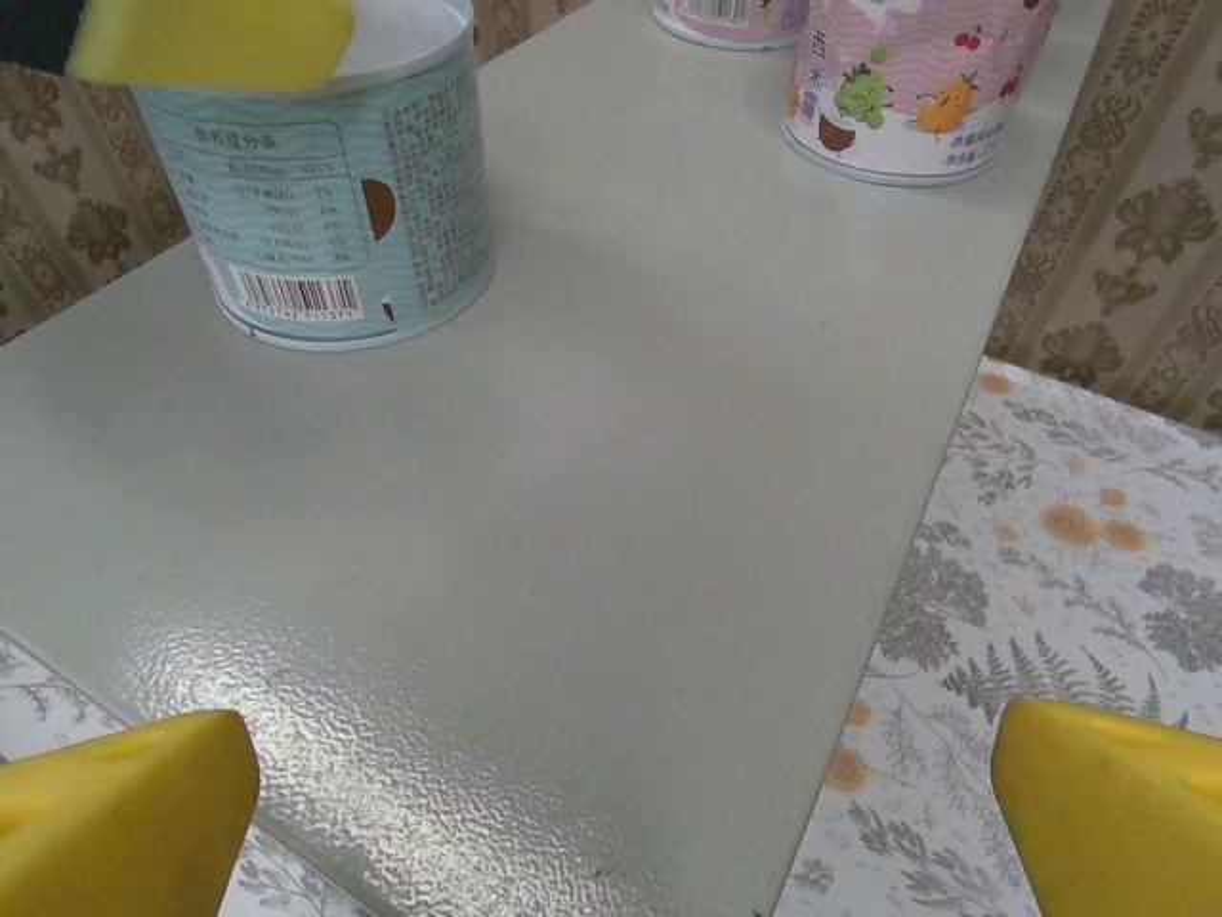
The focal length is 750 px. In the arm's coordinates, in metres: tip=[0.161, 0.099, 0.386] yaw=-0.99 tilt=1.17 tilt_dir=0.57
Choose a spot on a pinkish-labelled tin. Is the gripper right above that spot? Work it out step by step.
Pinkish-labelled tin: pixel (917, 96)
Where the gripper would land: (623, 807)
Offset right in the picture ~ 0.090 m
Offset up in the picture ~ 0.188 m
Picture right, in the arm's axes = (cos(yaw), sin(yaw)) = (cos(-0.99), sin(-0.99)) = (0.549, -0.836)
Picture up, in the arm's axes = (-sin(yaw), cos(yaw)) = (0.836, 0.549)
Move = offset right * picture right + offset up * picture up = 0.090 * (0.549, -0.836) + 0.188 * (0.836, 0.549) = (0.207, 0.028) m
New position = tip + move = (0.161, 0.099) + (0.207, 0.028) = (0.368, 0.127) m
Distance to move = sqrt(0.207**2 + 0.028**2) = 0.209 m
Lined up (within 0.02 m)? 0.209 >= 0.02, so no
